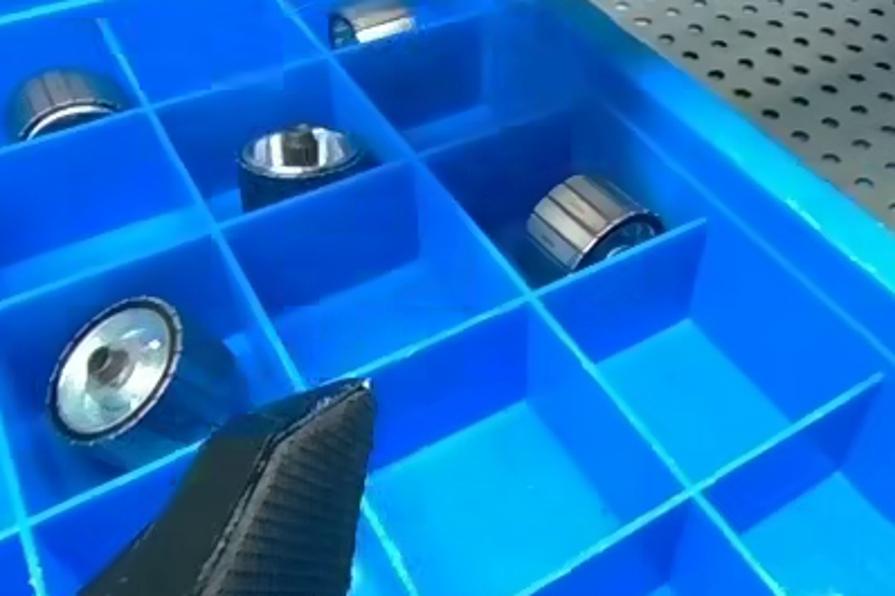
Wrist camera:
### How wide should I open the fingers to get around the metal roller at (588, 219)? [m] Round it. Just the number.
0.03

### What's the z-distance of the metal roller at (588, 219) from the camera? [m] Round it. Just the number.
0.21

